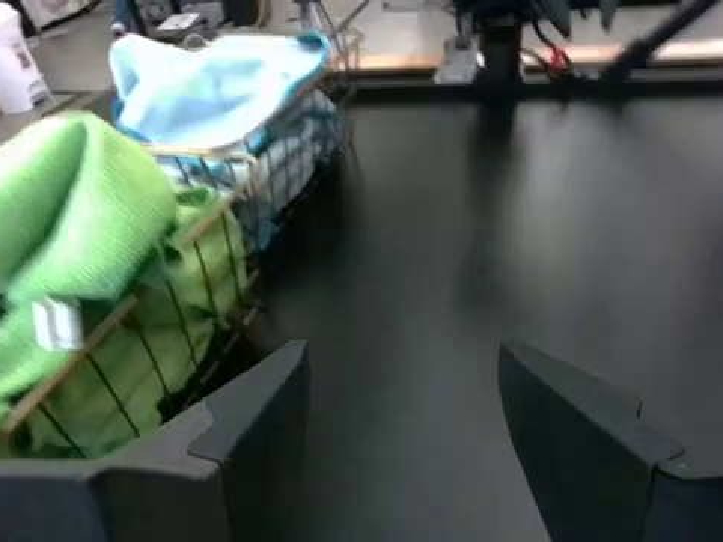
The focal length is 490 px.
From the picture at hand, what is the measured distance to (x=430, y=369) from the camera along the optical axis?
0.330 m

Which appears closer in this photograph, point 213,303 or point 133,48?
point 213,303

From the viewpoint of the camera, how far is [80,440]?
0.241 metres

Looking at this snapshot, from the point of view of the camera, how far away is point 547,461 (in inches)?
3.32

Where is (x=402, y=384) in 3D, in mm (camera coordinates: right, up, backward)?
(27, -76, -324)

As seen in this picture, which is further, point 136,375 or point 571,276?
point 571,276

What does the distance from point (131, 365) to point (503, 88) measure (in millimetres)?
558

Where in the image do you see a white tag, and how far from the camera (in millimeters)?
(54, 319), 203 millimeters

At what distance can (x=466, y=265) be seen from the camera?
1.322 ft

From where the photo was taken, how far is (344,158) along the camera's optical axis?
0.564 meters

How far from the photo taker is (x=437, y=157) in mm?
541

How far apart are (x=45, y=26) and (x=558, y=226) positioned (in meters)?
6.106

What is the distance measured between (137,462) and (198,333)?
27.0 cm

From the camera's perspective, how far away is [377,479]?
277mm

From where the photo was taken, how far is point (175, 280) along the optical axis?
0.274m

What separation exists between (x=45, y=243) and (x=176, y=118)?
0.282 m

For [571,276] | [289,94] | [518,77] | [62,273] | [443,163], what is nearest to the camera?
[62,273]

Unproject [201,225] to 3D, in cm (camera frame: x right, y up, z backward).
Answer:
(-9.2, 2.6, -27.9)
